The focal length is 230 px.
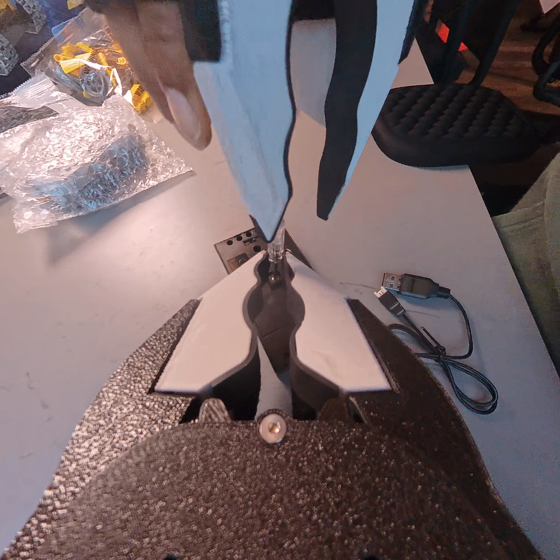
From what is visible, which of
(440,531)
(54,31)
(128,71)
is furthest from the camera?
(54,31)

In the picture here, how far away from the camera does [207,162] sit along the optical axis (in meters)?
0.26

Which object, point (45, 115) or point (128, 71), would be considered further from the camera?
point (128, 71)

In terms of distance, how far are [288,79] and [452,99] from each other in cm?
32.8

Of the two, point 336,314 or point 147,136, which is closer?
point 336,314

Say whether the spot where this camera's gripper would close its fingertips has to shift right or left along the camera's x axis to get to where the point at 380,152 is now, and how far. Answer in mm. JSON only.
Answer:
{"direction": "right", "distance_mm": 112}

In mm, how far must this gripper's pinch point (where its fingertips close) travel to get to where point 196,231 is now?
104

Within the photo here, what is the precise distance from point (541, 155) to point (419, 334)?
295 millimetres

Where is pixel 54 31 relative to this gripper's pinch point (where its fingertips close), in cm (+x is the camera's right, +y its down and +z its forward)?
(-33.3, -35.3, 19.5)

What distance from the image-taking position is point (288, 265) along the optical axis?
122 mm

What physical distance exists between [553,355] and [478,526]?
20.3cm

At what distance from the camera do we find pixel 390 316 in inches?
6.98

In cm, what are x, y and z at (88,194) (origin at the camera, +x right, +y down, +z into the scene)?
(-17.2, -7.7, 21.1)

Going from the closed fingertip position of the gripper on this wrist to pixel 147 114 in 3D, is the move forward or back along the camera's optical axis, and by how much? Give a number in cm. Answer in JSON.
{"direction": "forward", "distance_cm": 14.6}

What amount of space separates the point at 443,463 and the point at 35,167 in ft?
1.03

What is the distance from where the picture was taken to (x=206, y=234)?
21.4 cm

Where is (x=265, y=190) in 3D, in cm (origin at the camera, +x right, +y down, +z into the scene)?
(-0.5, -3.3, 8.7)

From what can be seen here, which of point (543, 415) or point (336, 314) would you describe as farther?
point (543, 415)

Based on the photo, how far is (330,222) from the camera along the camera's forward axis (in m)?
0.22

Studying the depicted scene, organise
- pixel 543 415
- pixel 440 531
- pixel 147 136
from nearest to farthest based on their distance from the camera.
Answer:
pixel 440 531 < pixel 543 415 < pixel 147 136

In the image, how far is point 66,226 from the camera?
219 millimetres

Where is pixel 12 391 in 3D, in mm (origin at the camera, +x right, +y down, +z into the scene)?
(-178, 74, 156)

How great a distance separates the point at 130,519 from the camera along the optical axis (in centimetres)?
4.0

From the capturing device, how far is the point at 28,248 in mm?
208

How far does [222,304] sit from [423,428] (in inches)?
2.87

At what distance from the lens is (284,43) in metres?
0.06

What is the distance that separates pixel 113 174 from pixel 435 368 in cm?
31.4
